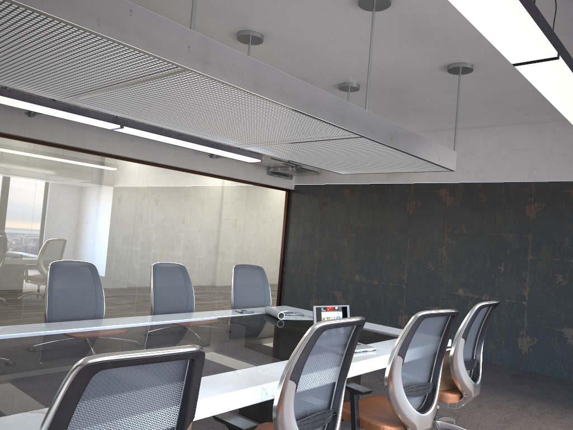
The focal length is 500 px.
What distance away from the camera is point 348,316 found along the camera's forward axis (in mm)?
3751

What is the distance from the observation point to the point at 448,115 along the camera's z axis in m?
6.78

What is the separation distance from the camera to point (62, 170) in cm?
636

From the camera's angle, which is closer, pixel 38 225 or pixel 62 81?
pixel 62 81

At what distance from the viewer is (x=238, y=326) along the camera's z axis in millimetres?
4040

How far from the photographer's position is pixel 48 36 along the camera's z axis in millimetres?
2235

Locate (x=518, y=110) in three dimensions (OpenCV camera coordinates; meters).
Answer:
(2.93, -1.33, 6.28)

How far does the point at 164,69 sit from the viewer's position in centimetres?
257

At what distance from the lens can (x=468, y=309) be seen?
23.6ft

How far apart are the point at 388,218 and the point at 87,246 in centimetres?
462

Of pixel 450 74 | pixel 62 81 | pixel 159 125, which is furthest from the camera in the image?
pixel 450 74

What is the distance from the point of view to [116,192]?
6.93m

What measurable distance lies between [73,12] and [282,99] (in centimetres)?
129

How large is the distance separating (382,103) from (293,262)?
3.94 metres

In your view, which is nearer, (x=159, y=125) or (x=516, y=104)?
(x=159, y=125)

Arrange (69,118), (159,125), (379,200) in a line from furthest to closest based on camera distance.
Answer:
(379,200)
(69,118)
(159,125)

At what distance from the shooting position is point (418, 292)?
772cm

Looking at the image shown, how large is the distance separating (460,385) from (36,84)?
3.52 meters

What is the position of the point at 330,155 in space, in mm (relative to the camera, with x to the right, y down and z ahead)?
(423, -567, 4717)

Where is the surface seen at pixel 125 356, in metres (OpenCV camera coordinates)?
(-0.42, 0.37, 1.30)

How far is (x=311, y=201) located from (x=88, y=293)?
5.68 m

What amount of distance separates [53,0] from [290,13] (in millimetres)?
2490

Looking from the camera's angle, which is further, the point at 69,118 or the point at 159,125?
the point at 69,118
